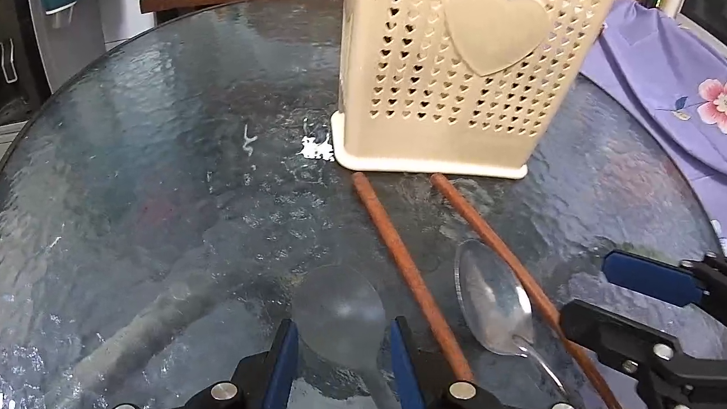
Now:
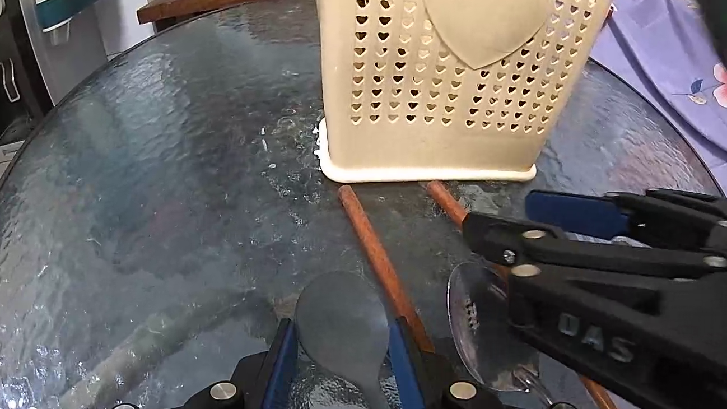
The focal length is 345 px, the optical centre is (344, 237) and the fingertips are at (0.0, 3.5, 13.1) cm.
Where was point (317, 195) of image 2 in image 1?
[332, 181]
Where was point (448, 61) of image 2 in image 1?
[459, 68]
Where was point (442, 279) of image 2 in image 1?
[448, 257]
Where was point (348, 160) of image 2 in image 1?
[362, 150]
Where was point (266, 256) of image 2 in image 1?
[276, 237]
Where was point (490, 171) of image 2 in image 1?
[486, 168]
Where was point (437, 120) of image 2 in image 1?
[444, 119]
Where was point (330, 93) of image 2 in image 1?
[352, 89]
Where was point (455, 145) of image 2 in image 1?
[457, 143]
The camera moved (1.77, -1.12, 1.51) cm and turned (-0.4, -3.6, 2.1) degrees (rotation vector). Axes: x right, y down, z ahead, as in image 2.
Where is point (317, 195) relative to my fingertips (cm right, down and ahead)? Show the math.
Match in image 1: (332, 181)
Lens distortion: small
With the camera's turn undone = (332, 181) rotated by (0.4, 3.6, -2.1) degrees = (352, 179)
Parallax in x = 352 − 317 = 35 px
Pixels from centre = 352 − 344 = 8 px
Depth = (focal length × move right − pixels from centre × move ahead) ÷ parallax = (345 × 1.77 − 8 × 1.51) ÷ 35 = (610.65 − 12.08) ÷ 35 = 598.57 ÷ 35 = 17.1 cm
Right of the camera = (x − centre x) × depth ÷ focal length = (317 − 344) × 17.1 ÷ 345 = -1.3 cm
Down from the camera = (y − centre y) × depth ÷ focal length = (195 − 237) × 17.1 ÷ 345 = -2.1 cm
From the fingertips = (right, down, depth) − fingertips = (-1.3, -2.1, 17.1) − (0.0, 3.5, 13.1) = (-1.3, -5.6, 4.0) cm
Between the fingers? no
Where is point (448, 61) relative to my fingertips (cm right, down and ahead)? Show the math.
Match in image 1: (459, 68)
Lens distortion: noticeable, but triangulation still works here
With the camera's turn undone = (459, 68) rotated by (0.4, 3.6, -2.1) degrees = (478, 56)
Parallax in x = 478 − 448 = 30 px
Pixels from centre = 478 − 344 = 134 px
Depth = (focal length × move right − pixels from centre × move ahead) ÷ parallax = (345 × 1.77 − 134 × 1.51) ÷ 30 = (610.65 − 202.34) ÷ 30 = 408.31 ÷ 30 = 13.6 cm
Right of the camera ≈ 4.7 cm
Down from the camera ≈ -8.0 cm
From the fingertips = (right, down, depth) − fingertips = (4.7, -8.0, 13.6) − (0.0, 3.5, 13.1) = (4.7, -11.5, 0.5) cm
Between the fingers? no
